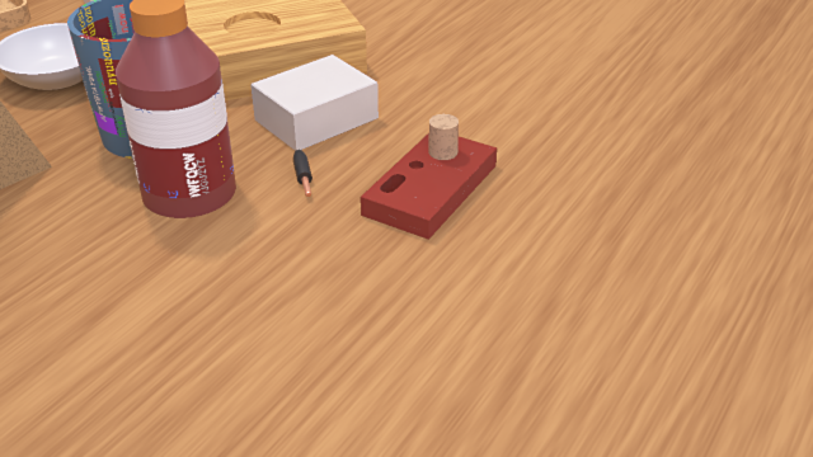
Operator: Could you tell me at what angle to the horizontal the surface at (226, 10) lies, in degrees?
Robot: 1
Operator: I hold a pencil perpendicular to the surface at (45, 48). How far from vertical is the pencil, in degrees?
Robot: 48
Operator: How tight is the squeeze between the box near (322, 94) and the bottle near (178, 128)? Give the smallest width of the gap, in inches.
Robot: 2
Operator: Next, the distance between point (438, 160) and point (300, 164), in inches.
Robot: 3
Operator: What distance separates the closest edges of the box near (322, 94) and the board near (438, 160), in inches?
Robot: 2
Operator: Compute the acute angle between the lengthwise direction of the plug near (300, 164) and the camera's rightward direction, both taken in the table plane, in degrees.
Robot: 78
